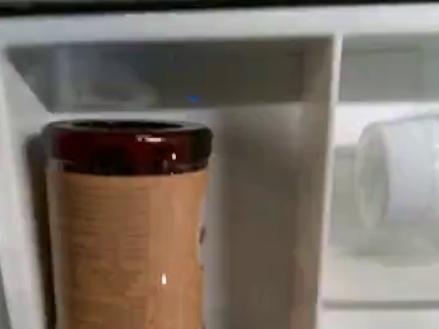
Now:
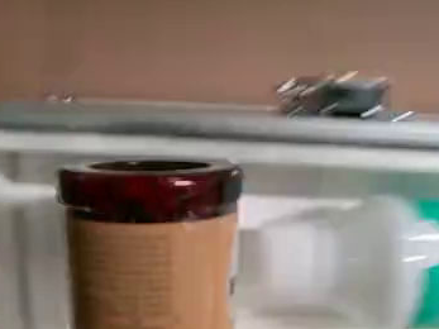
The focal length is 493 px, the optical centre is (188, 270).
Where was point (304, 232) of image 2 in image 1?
[432, 127]
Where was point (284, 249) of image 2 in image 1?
[406, 153]
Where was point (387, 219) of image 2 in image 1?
out of view
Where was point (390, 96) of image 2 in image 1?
out of view
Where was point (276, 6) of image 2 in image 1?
out of view
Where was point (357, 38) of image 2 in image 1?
out of view
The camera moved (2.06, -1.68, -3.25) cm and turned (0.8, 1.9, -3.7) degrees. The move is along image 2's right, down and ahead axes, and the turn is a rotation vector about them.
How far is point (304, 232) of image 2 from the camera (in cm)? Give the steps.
Same point in image 1: (432, 127)
Lens distortion: small
Corrected for the turn = (432, 127) rotated by (-0.8, -1.9, 3.7) degrees = (419, 152)
Shift in x = 419 − 304 = 115 px
Pixels from centre = 419 − 188 = 231 px
Depth = (focal length × move right − pixels from centre × move ahead) / shift = (493 × 2.06 − 231 × (-3.25)) / 115 = (1015.58 − (-750.75)) / 115 = 1766.33 / 115 = 15.4 cm
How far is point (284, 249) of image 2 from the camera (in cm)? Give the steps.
Same point in image 1: (406, 153)
Lens distortion: small
Corrected for the turn = (406, 153) rotated by (-0.8, -1.9, 3.7) degrees = (393, 175)
Shift in x = 393 − 284 = 109 px
Pixels from centre = 393 − 188 = 205 px
Depth = (focal length × move right − pixels from centre × move ahead) / shift = (493 × 2.06 − 205 × (-3.25)) / 109 = (1015.58 − (-666.25)) / 109 = 1681.83 / 109 = 15.4 cm
